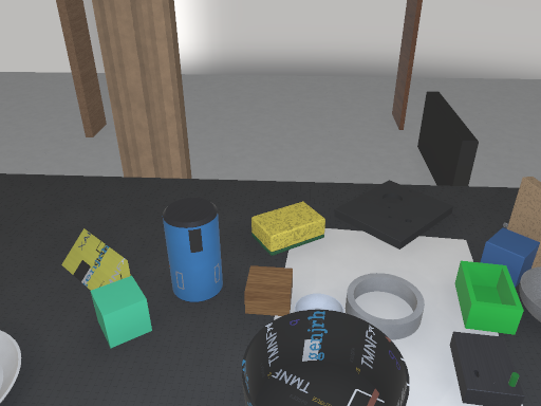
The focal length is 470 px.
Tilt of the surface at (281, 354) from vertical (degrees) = 7
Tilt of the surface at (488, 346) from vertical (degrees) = 90
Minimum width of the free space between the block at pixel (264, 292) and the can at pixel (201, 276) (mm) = 37
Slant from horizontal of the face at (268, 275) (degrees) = 0
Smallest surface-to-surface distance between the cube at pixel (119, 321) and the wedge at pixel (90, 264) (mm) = 34
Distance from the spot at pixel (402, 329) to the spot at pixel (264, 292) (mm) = 165
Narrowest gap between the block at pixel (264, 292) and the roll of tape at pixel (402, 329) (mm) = 69
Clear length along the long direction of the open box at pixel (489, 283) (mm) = 71
